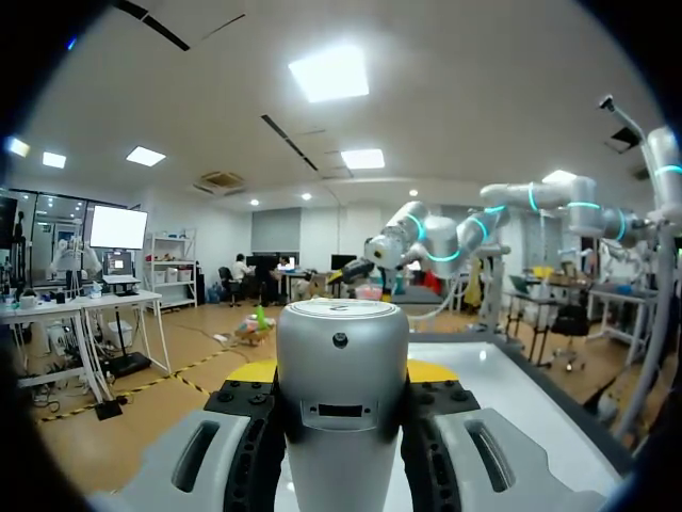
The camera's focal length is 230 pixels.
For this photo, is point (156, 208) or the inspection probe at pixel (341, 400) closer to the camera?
inspection probe at pixel (341, 400)
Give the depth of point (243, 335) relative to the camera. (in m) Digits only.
2.379
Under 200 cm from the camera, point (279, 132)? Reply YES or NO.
NO
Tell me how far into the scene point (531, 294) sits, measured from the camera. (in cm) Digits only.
171.7
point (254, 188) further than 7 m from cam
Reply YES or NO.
NO
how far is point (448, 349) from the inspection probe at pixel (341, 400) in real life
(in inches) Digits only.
26.8
